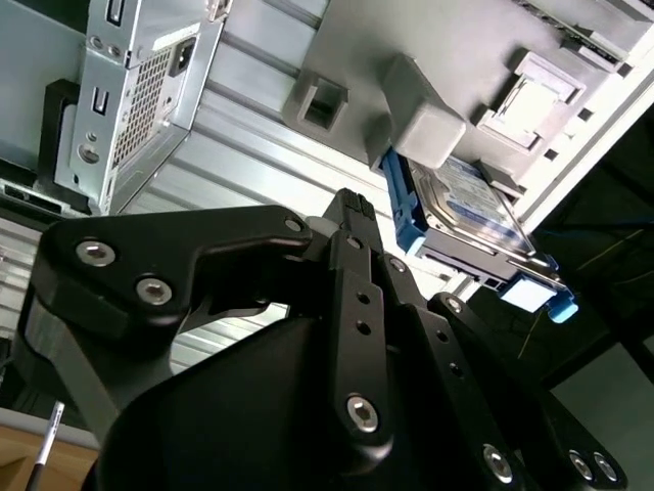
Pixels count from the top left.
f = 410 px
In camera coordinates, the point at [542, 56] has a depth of 30 cm.
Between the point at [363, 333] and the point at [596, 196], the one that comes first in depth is the point at [363, 333].
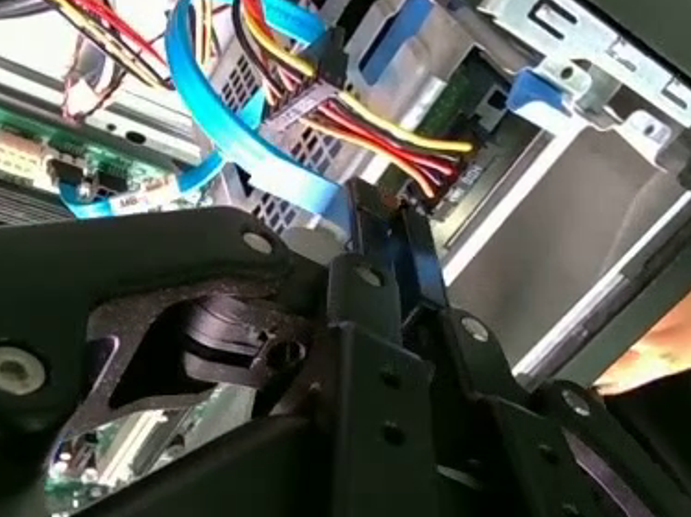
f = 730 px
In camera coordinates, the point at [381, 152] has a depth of 18 cm.
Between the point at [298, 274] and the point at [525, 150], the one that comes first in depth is the point at [298, 274].
